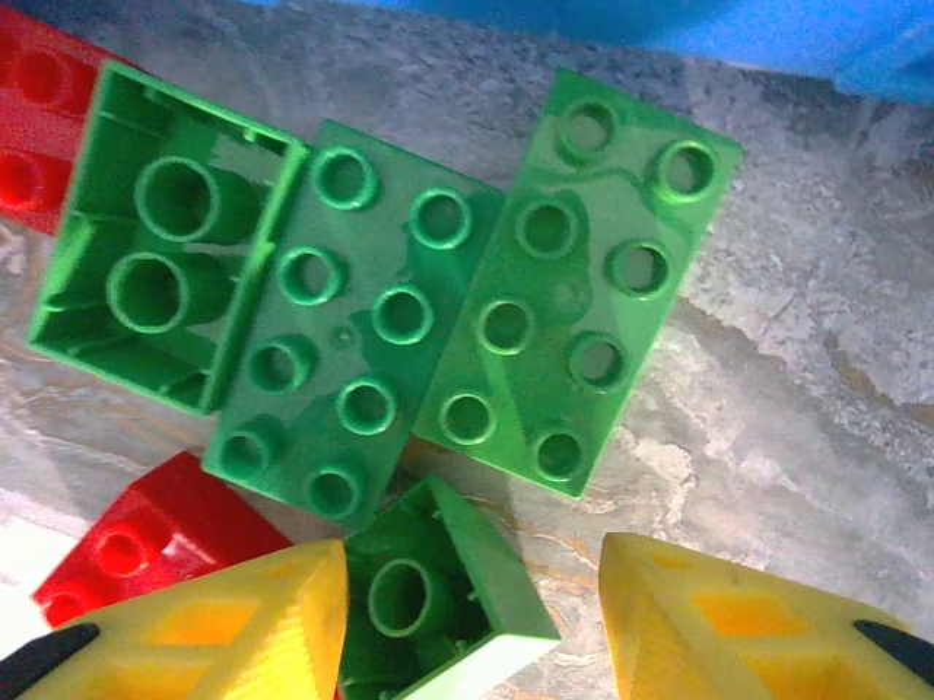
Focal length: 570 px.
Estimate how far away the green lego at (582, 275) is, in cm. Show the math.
Actual size ≈ 6.2 cm
Edges: (503, 469), (653, 106)
Size in pixels = √((653 - 503)² + (469 - 106)²) = 393 px
Depth = focal length · actual size / size in pixels = 570 · 6.2 / 393 = 9.0 cm
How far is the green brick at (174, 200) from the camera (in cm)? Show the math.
Actual size ≈ 4.7 cm
Edges: (113, 379), (208, 102)
Size in pixels = √((208 - 113)² + (379 - 102)²) = 293 px
Depth = focal length · actual size / size in pixels = 570 · 4.7 / 293 = 9.1 cm
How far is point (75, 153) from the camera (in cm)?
9.1
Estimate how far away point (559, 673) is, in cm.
12.4
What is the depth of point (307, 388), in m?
0.09
